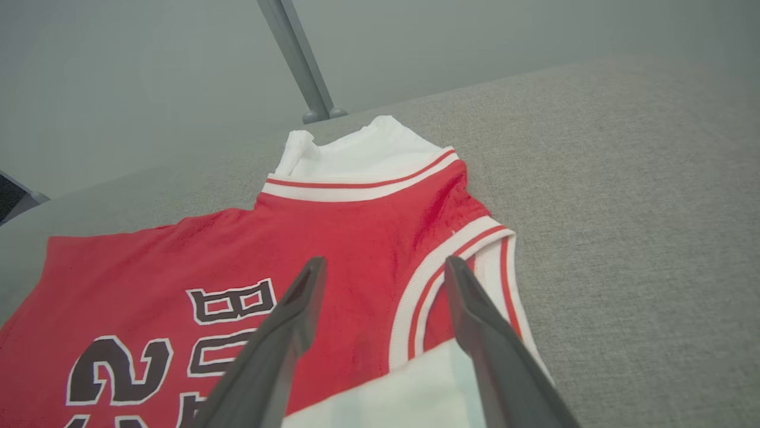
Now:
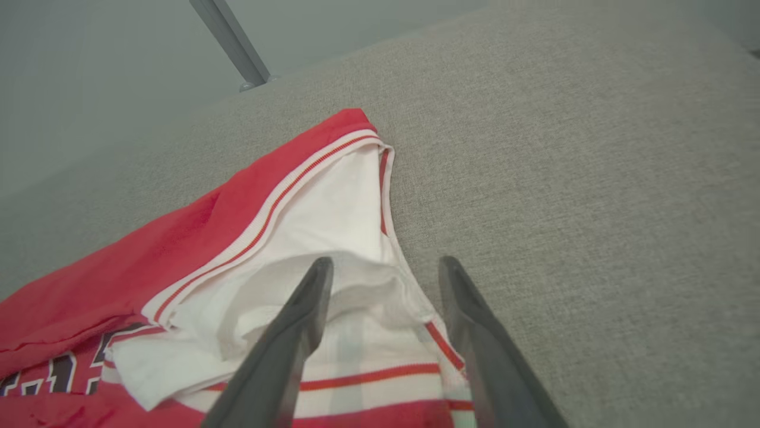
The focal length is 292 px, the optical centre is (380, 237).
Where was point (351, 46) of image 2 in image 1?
[412, 87]
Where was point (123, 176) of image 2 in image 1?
[216, 186]
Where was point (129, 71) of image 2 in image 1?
[207, 90]
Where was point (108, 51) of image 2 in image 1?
[192, 71]
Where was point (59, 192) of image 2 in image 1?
[148, 193]
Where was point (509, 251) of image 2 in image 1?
[620, 296]
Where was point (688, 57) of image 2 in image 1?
out of view
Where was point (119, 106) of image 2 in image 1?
[190, 120]
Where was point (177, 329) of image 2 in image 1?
hidden
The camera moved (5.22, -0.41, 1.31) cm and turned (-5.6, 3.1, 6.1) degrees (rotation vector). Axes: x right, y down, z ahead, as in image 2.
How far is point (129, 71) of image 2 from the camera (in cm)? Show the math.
In image 1: (207, 90)
Lens distortion: too large to triangulate
Depth ~ 54.1 cm
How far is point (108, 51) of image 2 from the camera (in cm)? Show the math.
In image 1: (192, 71)
Lens distortion: too large to triangulate
Depth ~ 50.6 cm
